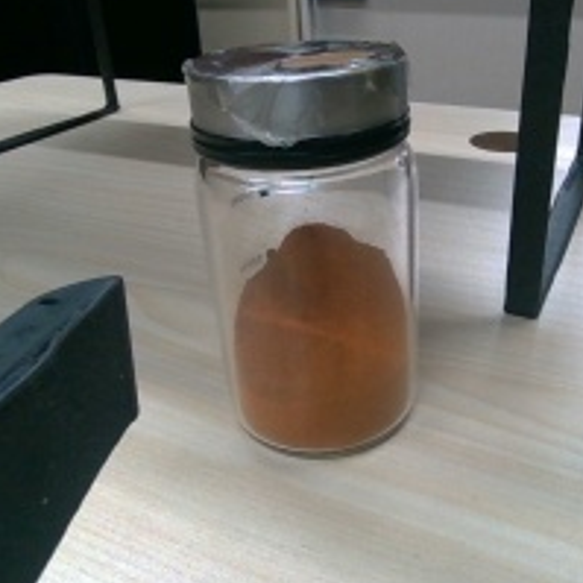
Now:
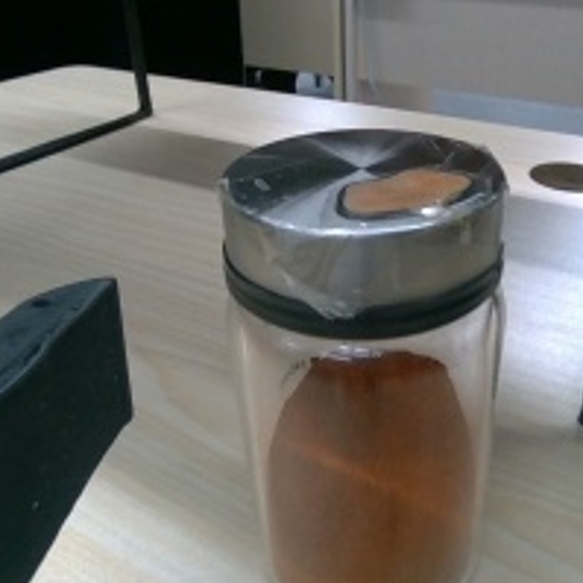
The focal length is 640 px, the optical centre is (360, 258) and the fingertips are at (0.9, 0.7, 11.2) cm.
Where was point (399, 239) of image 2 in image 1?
[321, 82]
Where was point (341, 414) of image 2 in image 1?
[292, 273]
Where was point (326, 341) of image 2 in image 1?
[274, 175]
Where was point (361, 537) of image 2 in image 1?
[313, 369]
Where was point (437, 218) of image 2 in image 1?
[349, 69]
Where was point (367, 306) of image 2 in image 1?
[300, 138]
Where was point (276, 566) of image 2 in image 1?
[243, 404]
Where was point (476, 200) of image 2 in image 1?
[380, 61]
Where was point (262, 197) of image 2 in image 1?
[219, 68]
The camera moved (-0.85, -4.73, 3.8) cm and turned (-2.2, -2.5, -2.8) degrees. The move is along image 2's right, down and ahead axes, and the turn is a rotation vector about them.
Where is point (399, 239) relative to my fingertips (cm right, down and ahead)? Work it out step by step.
Same point in image 1: (321, 82)
Lens distortion: small
Corrected for the turn = (321, 82) rotated by (2.2, 2.5, 2.8) degrees = (358, 55)
Parallax in y = 55 - 239 = -184 px
Pixels from centre = 55 - 258 = -203 px
Depth = (focal length · move down - pixels from centre · move ahead) / parallax = (640 · (-4.73) - (-203) · 3.8) / (-184) = (-3027.2 - (-771.4)) / (-184) = -2255.8 / (-184) = 12.3 cm
Right of the camera = (x - centre x) · depth / focal length = (399 - 360) · 12.3 / 640 = 0.7 cm
Down from the camera = (y - centre y) · depth / focal length = (239 - 258) · 12.3 / 640 = -0.4 cm
From the fingertips = (right, down, depth) - fingertips = (0.7, -0.4, 12.3) - (0.9, 0.7, 11.2) = (-0.2, -1.1, 1.1) cm
Between the fingers? maybe
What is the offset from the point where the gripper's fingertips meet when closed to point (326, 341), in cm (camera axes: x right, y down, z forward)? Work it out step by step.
Same point in image 1: (274, 175)
Lens distortion: small
Corrected for the turn = (274, 175) rotated by (2.2, 2.5, 2.8) degrees = (307, 147)
Parallax in y = 147 - 341 = -194 px
Pixels from centre = 147 - 258 = -111 px
Depth = (focal length · move down - pixels from centre · move ahead) / parallax = (640 · (-4.73) - (-111) · 3.8) / (-194) = (-3027.2 - (-421.8)) / (-194) = -2605.4 / (-194) = 13.4 cm
Right of the camera = (x - centre x) · depth / focal length = (326 - 360) · 13.4 / 640 = -0.7 cm
Down from the camera = (y - centre y) · depth / focal length = (341 - 258) · 13.4 / 640 = 1.7 cm
From the fingertips = (right, down, depth) - fingertips = (-0.7, 1.7, 13.4) - (0.9, 0.7, 11.2) = (-1.6, 1.0, 2.2) cm
Between the fingers? no
